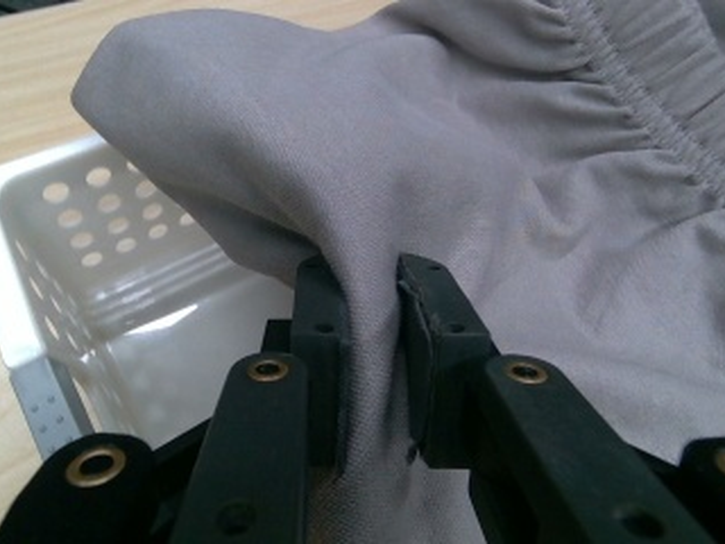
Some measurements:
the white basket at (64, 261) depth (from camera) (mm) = 191
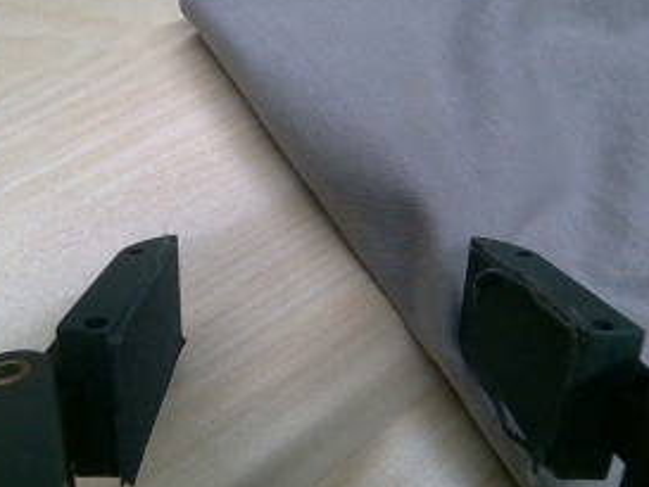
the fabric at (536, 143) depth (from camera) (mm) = 129
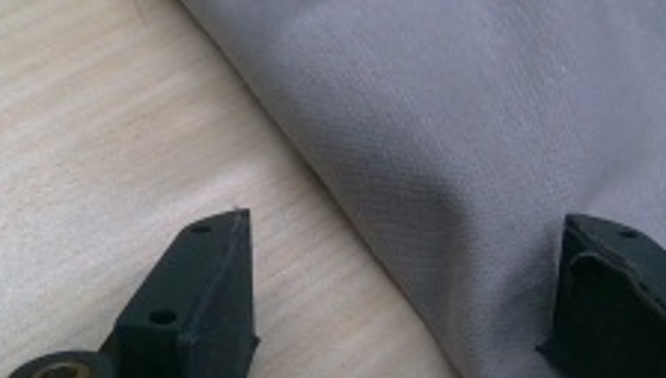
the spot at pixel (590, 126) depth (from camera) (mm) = 106
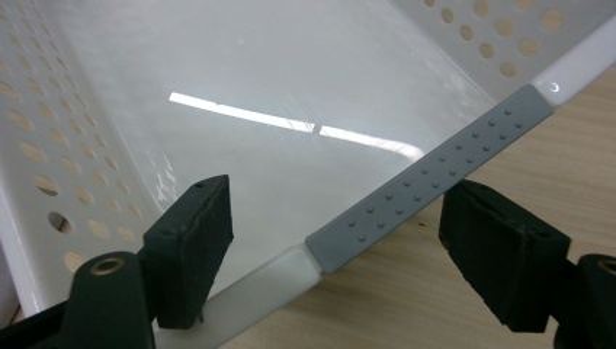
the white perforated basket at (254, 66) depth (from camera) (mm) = 198
